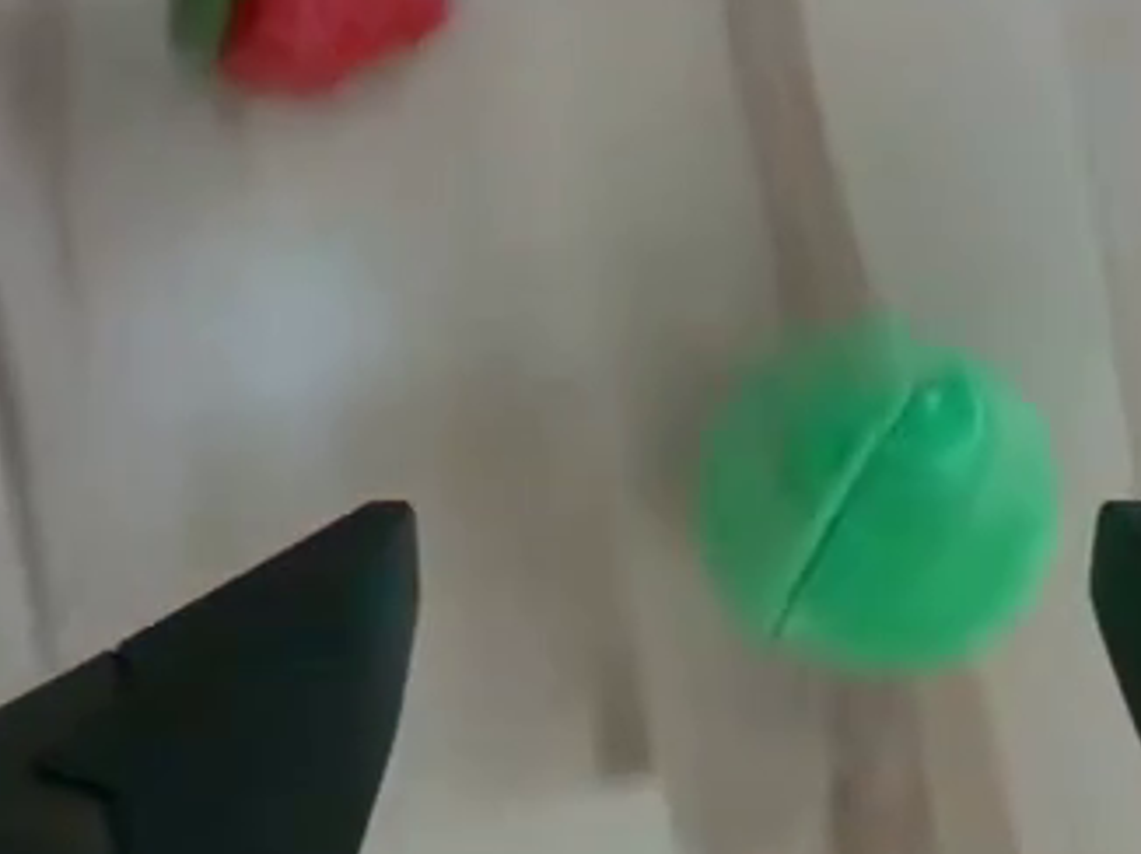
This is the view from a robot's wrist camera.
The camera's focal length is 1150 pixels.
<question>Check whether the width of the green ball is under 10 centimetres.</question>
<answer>Yes</answer>
